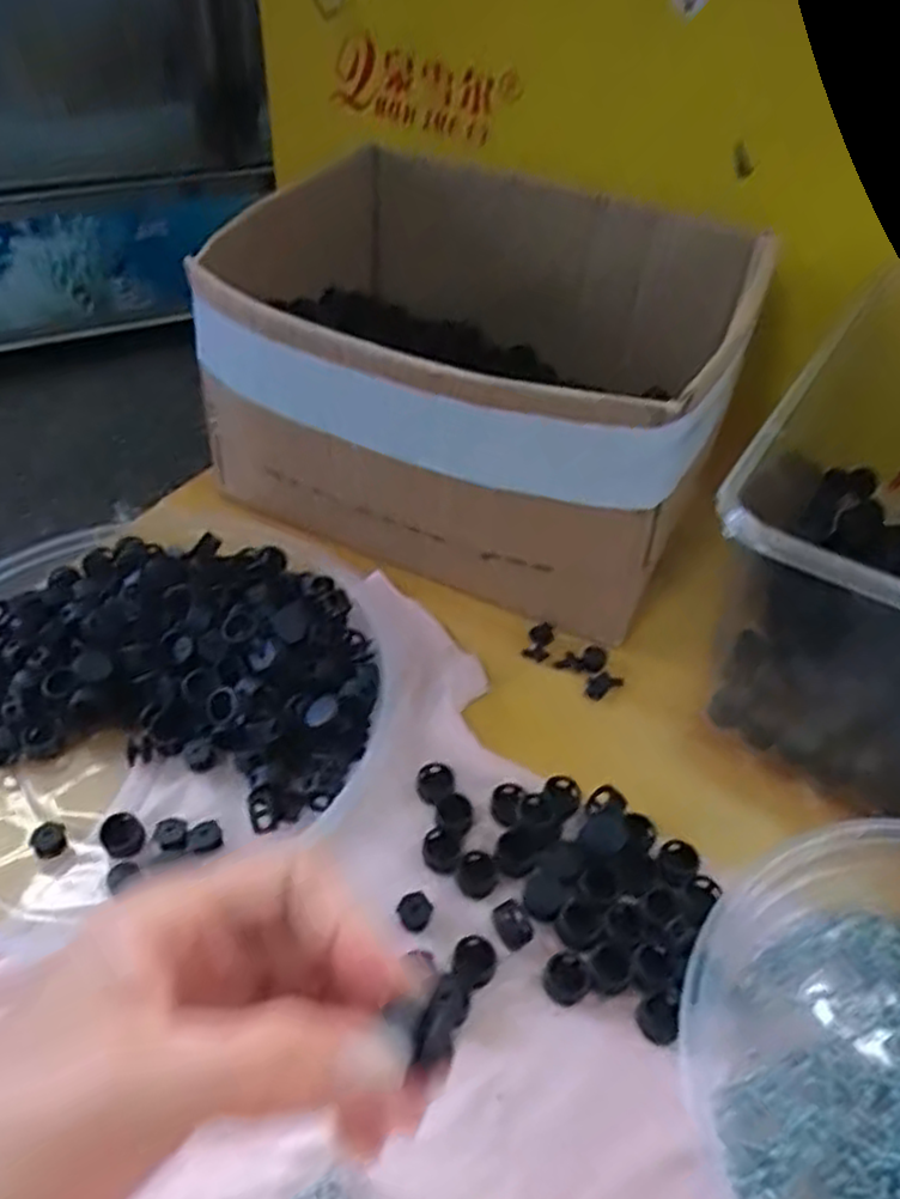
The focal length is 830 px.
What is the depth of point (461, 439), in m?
0.420
